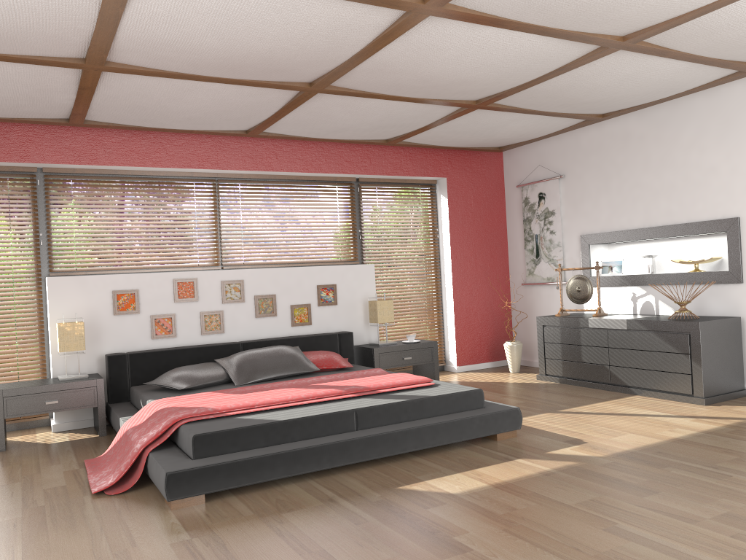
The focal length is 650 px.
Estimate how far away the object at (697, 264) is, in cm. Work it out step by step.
Edges: (671, 261), (721, 258)
True size ≈ 42.4 cm
Apparent size = √((721 − 671)² + (261 − 258)²) = 50 px
Depth = focal length × true size ÷ apparent size = 650 × 42.4 ÷ 50 = 551.2 cm
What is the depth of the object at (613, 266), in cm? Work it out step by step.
Edges: (602, 268), (622, 267)
True size ≈ 19.6 cm
Apparent size = √((622 − 602)² + (268 − 267)²) = 20 px
Depth = focal length × true size ÷ apparent size = 650 × 19.6 ÷ 20 = 637.0 cm
